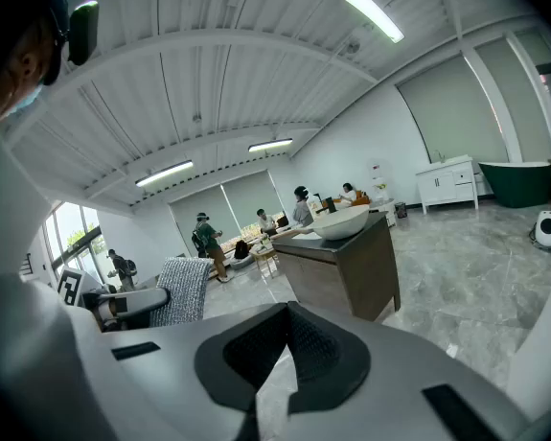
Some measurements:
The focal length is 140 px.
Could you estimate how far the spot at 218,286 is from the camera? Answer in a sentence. The depth at the spot at 218,286 is 3.04 m.
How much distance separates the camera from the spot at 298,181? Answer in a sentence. Along the camera's viewing axis, the spot at 298,181 is 5.53 m out.
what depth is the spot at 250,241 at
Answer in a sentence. The z-distance from the camera to the spot at 250,241 is 4.81 m.
